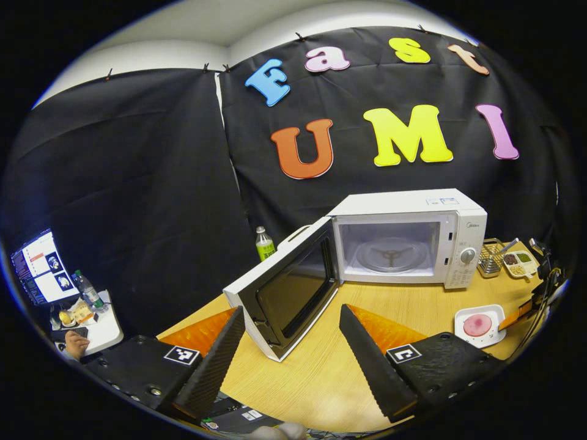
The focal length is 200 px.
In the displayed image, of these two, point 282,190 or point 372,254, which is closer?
point 372,254

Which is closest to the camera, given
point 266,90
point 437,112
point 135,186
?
point 437,112

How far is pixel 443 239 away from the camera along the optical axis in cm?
36.2

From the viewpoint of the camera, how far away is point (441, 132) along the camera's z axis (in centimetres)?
53.6

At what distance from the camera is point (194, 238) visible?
2.806ft

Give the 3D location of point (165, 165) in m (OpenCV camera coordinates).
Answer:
(-0.596, -0.292, 0.737)

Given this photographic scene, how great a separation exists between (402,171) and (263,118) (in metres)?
0.71

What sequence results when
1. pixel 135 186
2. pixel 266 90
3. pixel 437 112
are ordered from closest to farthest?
pixel 437 112, pixel 135 186, pixel 266 90

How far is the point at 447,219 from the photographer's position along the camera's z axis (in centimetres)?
34.2

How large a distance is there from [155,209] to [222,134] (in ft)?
1.79

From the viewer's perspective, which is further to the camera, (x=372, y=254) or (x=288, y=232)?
(x=288, y=232)

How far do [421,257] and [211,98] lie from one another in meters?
1.27

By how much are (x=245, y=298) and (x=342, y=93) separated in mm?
904

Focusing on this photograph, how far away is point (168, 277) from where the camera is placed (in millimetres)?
772

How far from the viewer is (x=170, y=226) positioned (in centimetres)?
78.0

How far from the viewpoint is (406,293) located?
0.42m

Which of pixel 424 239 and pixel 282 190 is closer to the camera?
pixel 424 239

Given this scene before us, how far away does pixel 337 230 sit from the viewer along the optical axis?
1.612ft

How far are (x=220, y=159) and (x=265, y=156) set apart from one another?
9.19 inches

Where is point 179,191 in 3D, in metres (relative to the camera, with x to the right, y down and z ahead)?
(-0.533, -0.153, 0.796)

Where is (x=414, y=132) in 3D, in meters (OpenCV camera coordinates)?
(0.480, -0.403, 0.600)

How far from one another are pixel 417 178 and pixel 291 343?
77.4cm

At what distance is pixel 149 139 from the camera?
662 millimetres
